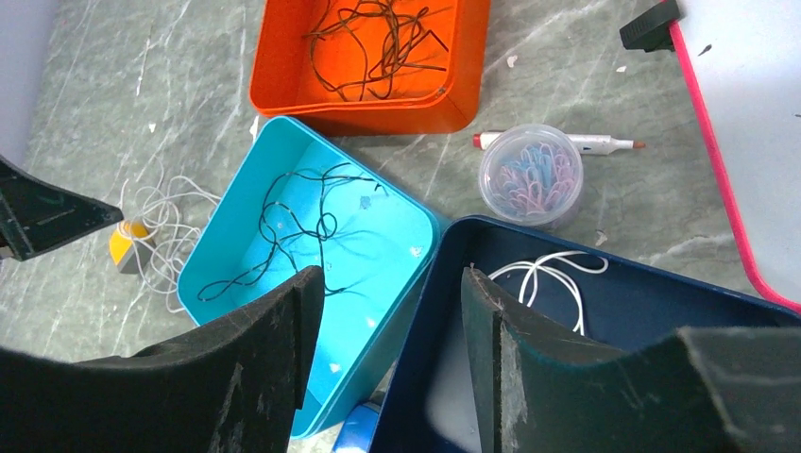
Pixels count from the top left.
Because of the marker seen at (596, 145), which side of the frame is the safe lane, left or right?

Left.

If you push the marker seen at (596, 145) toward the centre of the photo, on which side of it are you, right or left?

Right.

